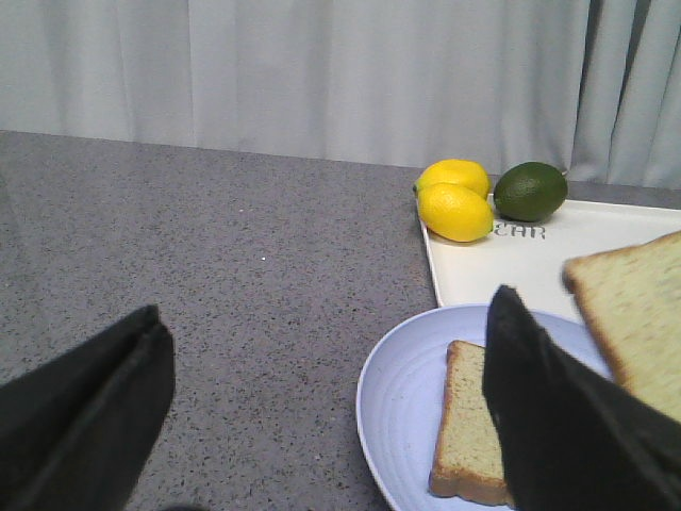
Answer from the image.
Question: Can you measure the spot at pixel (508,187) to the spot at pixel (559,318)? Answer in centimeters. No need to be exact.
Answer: Approximately 22 centimeters.

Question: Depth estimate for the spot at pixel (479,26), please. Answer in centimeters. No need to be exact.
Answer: The spot at pixel (479,26) sits about 65 centimeters away.

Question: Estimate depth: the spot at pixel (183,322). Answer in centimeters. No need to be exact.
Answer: Roughly 41 centimeters.

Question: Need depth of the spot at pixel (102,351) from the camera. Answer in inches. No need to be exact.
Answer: Close to 3 inches.

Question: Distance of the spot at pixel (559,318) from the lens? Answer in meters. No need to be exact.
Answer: The spot at pixel (559,318) sits about 0.40 meters away.

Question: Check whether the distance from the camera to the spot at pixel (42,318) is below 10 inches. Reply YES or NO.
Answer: NO

